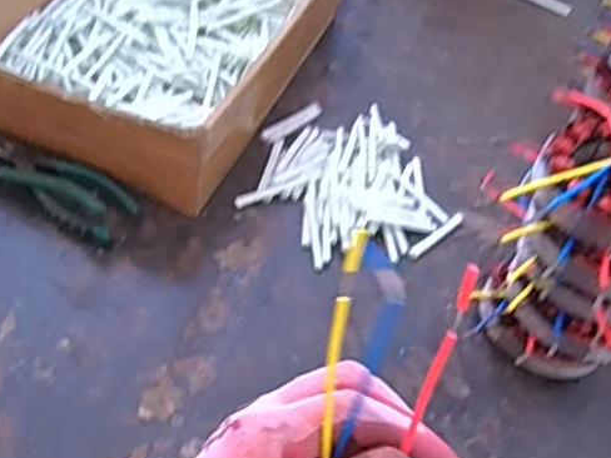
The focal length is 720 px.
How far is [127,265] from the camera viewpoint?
510mm

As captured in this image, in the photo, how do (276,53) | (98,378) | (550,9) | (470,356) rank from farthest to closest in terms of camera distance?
(550,9), (276,53), (470,356), (98,378)

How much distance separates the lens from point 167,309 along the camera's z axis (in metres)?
0.493

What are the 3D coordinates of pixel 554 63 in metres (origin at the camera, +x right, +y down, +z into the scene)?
(0.234, -0.159, 0.702)

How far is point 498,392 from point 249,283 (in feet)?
0.592

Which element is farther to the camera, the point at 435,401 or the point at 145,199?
the point at 145,199

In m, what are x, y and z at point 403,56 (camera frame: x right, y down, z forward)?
(0.093, -0.166, 0.697)

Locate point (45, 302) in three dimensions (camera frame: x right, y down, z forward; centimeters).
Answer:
(-17.8, 5.0, 47.7)

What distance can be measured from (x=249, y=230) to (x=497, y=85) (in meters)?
0.292

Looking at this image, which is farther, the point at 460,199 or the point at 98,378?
the point at 460,199

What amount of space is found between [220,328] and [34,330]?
0.124 metres

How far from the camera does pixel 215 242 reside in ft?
1.745

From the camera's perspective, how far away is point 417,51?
704 millimetres

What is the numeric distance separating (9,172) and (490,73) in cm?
44.4

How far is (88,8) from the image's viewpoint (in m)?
0.627

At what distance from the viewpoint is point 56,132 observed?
1.691 feet

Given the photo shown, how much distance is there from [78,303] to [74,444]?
0.100m

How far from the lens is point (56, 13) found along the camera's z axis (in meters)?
0.614

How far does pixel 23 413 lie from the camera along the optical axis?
0.432 metres

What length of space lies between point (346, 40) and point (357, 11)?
4.9 cm

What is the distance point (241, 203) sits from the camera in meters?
0.553

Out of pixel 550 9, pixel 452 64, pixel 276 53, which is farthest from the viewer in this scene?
pixel 550 9

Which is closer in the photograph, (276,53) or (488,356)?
(488,356)
